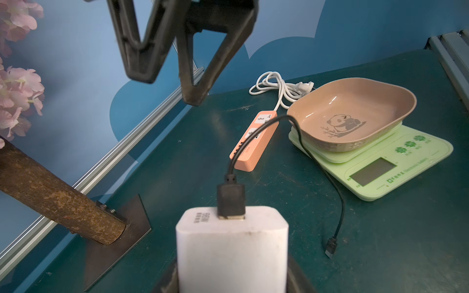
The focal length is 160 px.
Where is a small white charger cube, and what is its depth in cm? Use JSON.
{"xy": [232, 253], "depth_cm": 6.4}
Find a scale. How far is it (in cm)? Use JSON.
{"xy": [375, 168], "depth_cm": 22.2}
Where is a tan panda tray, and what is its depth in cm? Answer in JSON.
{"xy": [354, 109], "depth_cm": 27.8}
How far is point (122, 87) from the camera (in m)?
0.491
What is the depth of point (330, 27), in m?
0.429
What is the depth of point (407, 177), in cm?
20.1
